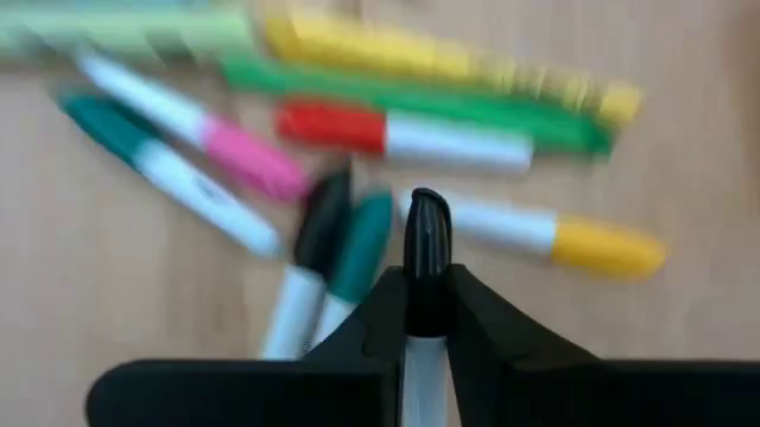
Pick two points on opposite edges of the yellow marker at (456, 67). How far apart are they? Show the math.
True span ≈ 13.5 cm
Endpoints: (265, 29), (638, 104)
Span in the image = √((638 − 265)² + (104 − 29)²) = 380 px
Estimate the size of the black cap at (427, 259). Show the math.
True span ≈ 3.3 cm
Endpoints: (427, 189), (427, 336)
Span in the image = 336 − 189 = 147 px
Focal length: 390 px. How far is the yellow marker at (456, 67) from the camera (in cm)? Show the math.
Depth = focal length × true span ÷ span in the image = 390 × 13.5 ÷ 380 = 13.9 cm
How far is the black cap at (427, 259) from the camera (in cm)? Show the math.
Depth = focal length × true span ÷ span in the image = 390 × 3.3 ÷ 147 = 8.8 cm
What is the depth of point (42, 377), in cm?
12.5
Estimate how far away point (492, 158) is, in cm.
12.9
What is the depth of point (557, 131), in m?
0.130
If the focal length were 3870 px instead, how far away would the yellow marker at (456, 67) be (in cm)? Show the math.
Depth = focal length × true span ÷ span in the image = 3870 × 13.5 ÷ 380 = 137.5 cm
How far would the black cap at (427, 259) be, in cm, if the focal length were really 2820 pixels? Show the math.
Depth = focal length × true span ÷ span in the image = 2820 × 3.3 ÷ 147 = 63.3 cm
